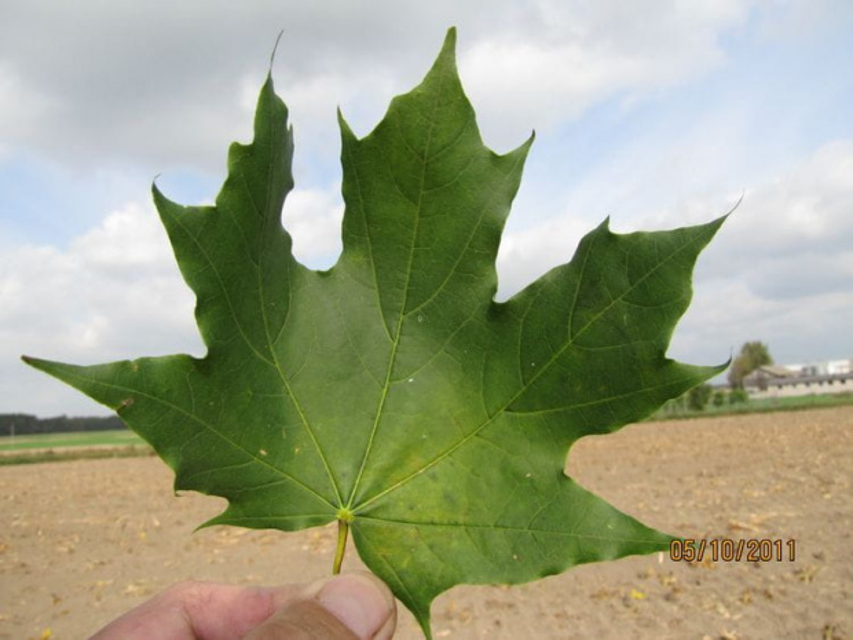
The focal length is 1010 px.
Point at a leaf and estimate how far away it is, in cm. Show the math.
Pixel: (405, 359)
Edge pixels: (30, 359), (718, 370)
Size in pixels = sqrt((718 - 30)^2 + (370 - 359)^2) = 688 px
Physical size: about 17.3 cm
Depth = focal length * physical size / size in pixels = 1010 * 17.3 / 688 = 25.4 cm
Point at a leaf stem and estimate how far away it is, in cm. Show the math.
Pixel: (340, 544)
Edge pixels: (336, 574), (344, 516)
Size in pixels = sqrt((344 - 336)^2 + (574 - 516)^2) = 59 px
Physical size: about 1.5 cm
Depth = focal length * physical size / size in pixels = 1010 * 1.5 / 59 = 25.7 cm
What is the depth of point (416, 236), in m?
0.252
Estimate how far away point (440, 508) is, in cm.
26.2
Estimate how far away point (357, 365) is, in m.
0.264
